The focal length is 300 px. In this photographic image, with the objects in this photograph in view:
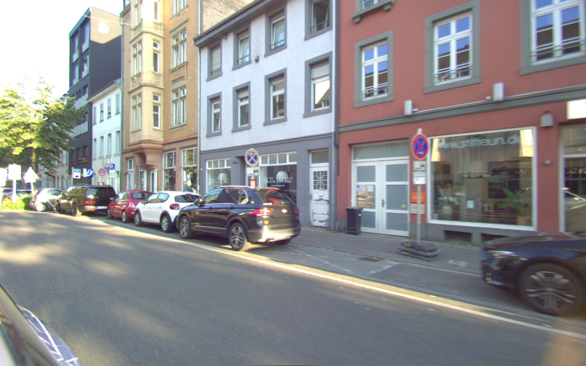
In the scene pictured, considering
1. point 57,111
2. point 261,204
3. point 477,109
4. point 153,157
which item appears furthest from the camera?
point 57,111

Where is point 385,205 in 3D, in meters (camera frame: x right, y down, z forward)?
(3.26, 0.78, 10.19)

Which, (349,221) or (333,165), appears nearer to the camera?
(349,221)

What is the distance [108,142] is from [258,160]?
923 inches

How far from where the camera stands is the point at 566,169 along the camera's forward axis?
289 inches

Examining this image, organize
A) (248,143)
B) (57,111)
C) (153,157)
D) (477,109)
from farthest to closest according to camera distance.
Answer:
(57,111)
(153,157)
(248,143)
(477,109)

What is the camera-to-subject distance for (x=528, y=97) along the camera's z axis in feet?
24.2

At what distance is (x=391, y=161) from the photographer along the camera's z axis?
10.0 meters

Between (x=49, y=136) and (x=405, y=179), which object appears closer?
(x=405, y=179)

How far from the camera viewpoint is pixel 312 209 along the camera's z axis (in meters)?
12.1

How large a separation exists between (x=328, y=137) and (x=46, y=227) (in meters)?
11.3

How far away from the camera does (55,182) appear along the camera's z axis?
42.2 metres

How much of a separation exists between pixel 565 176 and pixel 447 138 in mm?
2974

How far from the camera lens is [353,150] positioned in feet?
36.1

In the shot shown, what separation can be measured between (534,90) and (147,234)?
466 inches

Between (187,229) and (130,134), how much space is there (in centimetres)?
1860

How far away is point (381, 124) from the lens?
9.92 m

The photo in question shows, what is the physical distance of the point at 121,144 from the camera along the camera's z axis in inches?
998

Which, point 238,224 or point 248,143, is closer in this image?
point 238,224

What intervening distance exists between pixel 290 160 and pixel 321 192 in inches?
83.1

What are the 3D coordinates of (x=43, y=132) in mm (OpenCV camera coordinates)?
(-20061, -3932, 24954)

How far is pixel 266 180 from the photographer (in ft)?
47.9

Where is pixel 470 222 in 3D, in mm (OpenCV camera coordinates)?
(4942, 1074, 8269)
